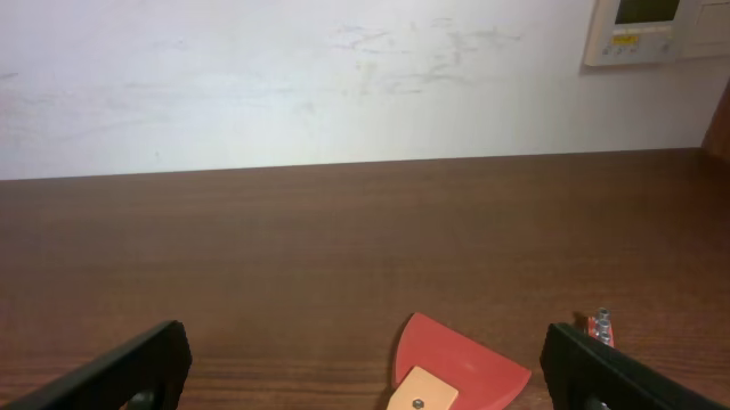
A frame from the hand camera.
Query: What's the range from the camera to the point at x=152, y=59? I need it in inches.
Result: 22.0
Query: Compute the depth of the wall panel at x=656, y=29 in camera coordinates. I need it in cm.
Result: 52.0
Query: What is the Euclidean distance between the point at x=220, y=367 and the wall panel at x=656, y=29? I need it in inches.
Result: 27.2
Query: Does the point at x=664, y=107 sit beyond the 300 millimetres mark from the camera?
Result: Yes
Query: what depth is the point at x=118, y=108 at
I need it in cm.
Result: 59.2
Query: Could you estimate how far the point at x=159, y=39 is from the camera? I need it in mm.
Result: 545
